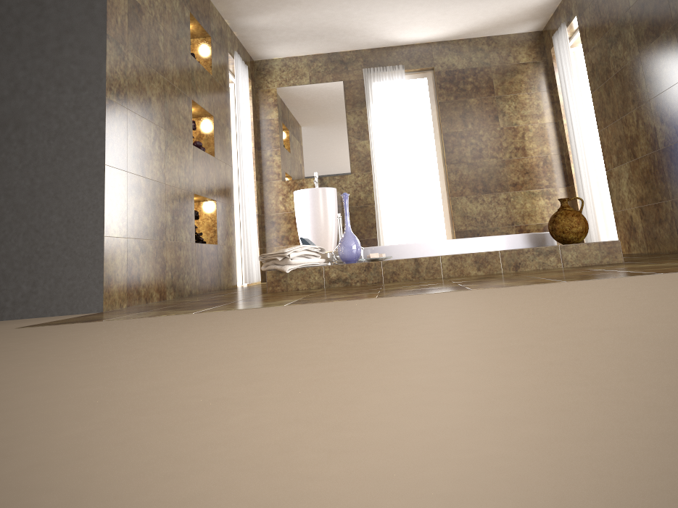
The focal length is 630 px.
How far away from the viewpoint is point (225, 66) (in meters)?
5.67

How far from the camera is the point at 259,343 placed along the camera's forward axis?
1.25m

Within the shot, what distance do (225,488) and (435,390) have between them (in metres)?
0.29

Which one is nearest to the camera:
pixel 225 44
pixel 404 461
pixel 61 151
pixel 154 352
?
pixel 404 461

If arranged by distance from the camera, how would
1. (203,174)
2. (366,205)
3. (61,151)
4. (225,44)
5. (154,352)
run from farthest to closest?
(366,205) → (225,44) → (203,174) → (61,151) → (154,352)

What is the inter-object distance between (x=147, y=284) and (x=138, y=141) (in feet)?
2.67

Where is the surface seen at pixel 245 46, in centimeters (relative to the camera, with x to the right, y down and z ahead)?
(-102, -221, 650)

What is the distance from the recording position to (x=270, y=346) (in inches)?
46.4

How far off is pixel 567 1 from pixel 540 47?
1035 millimetres

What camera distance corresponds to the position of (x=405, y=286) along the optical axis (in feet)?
9.86

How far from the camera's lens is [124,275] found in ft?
11.2

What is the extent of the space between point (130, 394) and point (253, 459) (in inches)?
14.7

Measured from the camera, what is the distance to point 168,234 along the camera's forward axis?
408cm

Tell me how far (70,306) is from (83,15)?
1.50 meters

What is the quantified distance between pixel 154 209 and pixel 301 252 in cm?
94

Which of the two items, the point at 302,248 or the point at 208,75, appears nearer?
the point at 302,248

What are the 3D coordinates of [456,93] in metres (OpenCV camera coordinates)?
(1.32, -1.76, 6.81)

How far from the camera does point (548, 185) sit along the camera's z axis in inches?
265

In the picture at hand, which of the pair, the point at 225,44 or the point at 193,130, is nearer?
the point at 193,130

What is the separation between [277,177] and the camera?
6976 millimetres

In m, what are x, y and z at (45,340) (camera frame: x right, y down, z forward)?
(-0.77, 0.22, 1.76)

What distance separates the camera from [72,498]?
46cm

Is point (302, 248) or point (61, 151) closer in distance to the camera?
point (61, 151)
